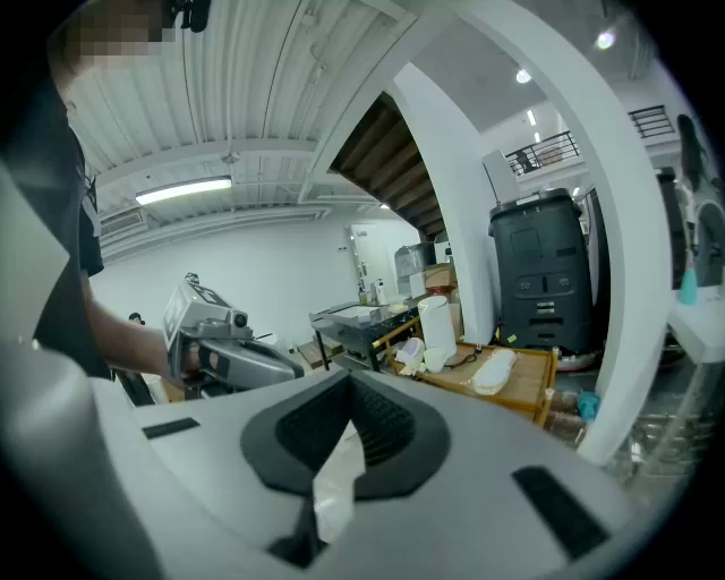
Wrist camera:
[request] Where along the depth axis is the spot at column 394, row 341, counting from the camera (meters)? Use a full sentence.
[reply] From where the picture was taken, the spot at column 394, row 341 is about 0.87m away.
[request] So how much further back is the spot at column 265, row 186 than the spot at column 286, row 164, then (meters)? Use a full sentence.
[reply] The extra depth of the spot at column 265, row 186 over the spot at column 286, row 164 is 0.35m.
[request] Looking at this photo, what's the depth of the spot at column 424, row 203 (meters)? Use a full sentence.
[reply] From where the picture was taken, the spot at column 424, row 203 is about 2.50m away.
[request] Would you say the spot at column 339, row 329 is behind the spot at column 270, row 276, depth-wise, from the camera's view? Return a boolean.
[reply] False
[request] What distance is the spot at column 267, row 252 from the camera at (meters)? Use a full sentence.
[reply] The estimated depth of the spot at column 267, row 252 from the camera is 3.01m.
[request] Between the spot at column 424, row 203 and the spot at column 394, row 341, how far is it (meters)? Use a full sentence.
[reply] The distance from the spot at column 394, row 341 to the spot at column 424, row 203 is 2.51m.
[request] distance the spot at column 286, row 164 and the spot at column 270, row 276
(in meters) Use a full sentence.
[reply] As the crow flies, the spot at column 286, row 164 to the spot at column 270, row 276 is 1.91m.
